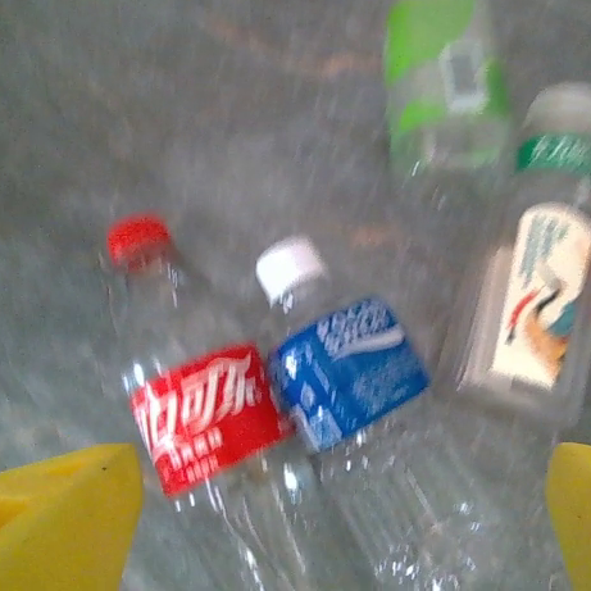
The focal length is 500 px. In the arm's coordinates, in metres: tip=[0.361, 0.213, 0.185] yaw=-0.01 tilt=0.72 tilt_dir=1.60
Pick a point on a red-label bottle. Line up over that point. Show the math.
Red-label bottle: at (203, 418)
Spot straight below the gripper: (354, 440)
Error right in the image ~ -0.060 m
Error up in the image ~ 0.008 m
Image right, in the arm's axes = (cos(yaw), sin(yaw)) = (cos(-0.01), sin(-0.01)) = (1.000, -0.010)
Image up, in the arm's axes = (-sin(yaw), cos(yaw)) = (0.010, 1.000)
Move = error right * image right + error up * image up = -0.060 * (1.000, -0.010) + 0.008 * (0.010, 1.000) = (-0.060, 0.009) m
Target = tip + move = (0.361, 0.213) + (-0.060, 0.009) = (0.301, 0.222) m
Length of the move = sqrt((-0.060)**2 + 0.009**2) = 0.061 m
Lined up to begin with (within 0.02 m)? 0.061 >= 0.02, so no
